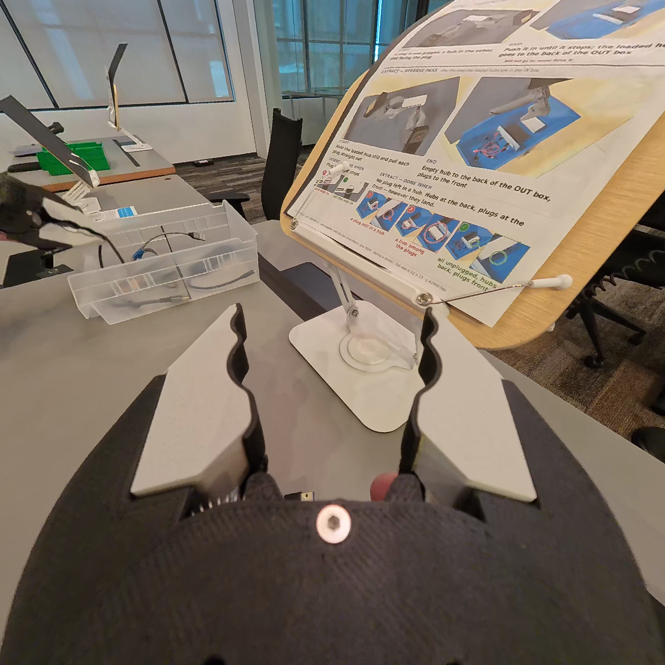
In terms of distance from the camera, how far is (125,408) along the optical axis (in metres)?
0.35

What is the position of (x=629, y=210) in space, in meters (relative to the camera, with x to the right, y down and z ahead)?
(0.191, -0.079, 0.179)

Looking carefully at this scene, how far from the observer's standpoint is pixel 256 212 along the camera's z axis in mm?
3074

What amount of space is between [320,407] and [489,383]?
0.939 ft

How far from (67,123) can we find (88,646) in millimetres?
5416

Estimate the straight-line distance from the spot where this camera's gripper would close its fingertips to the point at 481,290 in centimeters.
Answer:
12.9

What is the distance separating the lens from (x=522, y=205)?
0.688ft

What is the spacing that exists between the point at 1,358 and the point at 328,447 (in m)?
0.51

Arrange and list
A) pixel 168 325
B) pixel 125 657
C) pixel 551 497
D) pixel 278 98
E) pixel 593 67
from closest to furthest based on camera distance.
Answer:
pixel 125 657 < pixel 551 497 < pixel 593 67 < pixel 168 325 < pixel 278 98

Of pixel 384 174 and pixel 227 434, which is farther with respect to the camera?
pixel 384 174

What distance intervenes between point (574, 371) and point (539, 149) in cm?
163.7

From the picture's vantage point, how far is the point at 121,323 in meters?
0.47

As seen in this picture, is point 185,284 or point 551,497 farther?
point 185,284

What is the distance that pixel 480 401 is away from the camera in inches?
3.15

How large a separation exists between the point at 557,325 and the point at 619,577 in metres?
2.06

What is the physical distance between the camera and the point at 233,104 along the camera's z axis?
437.6cm

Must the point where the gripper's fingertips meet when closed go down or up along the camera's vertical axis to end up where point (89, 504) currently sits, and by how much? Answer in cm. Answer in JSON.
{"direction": "down", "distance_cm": 4.9}

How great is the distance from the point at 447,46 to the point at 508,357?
1.50m

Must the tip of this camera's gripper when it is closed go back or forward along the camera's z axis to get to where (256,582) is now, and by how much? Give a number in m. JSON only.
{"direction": "back", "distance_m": 0.110}

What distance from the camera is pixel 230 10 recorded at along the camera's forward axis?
3795 millimetres

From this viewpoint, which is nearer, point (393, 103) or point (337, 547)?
point (337, 547)

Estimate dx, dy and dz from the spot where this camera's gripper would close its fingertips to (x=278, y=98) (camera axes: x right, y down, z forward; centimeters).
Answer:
(-84.3, -363.9, 421.1)

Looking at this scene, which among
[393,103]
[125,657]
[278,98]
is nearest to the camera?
[125,657]

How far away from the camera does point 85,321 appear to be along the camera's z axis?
18.81 inches

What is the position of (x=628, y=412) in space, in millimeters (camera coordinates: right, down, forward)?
(1312, 355, 1237)

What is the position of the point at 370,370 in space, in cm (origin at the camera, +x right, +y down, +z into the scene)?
(5.3, 5.3, 38.7)

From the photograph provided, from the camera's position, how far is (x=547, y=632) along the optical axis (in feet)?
0.13
